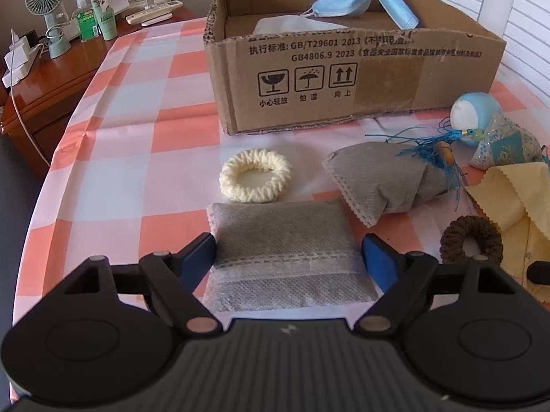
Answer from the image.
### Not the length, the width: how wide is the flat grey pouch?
around 71 mm

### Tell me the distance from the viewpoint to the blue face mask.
around 310 mm

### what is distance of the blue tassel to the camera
around 171 mm

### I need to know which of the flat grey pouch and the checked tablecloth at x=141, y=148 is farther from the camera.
the checked tablecloth

